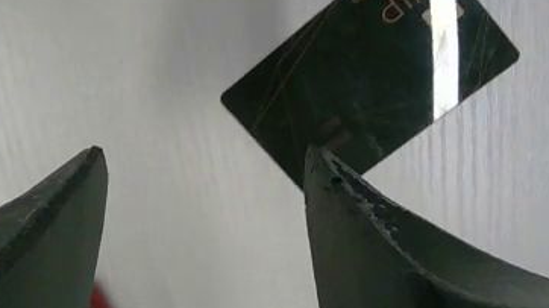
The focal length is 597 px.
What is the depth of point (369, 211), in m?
0.10
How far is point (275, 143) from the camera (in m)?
0.21
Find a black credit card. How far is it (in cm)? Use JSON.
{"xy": [372, 68], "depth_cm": 19.8}
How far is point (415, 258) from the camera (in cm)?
8.2
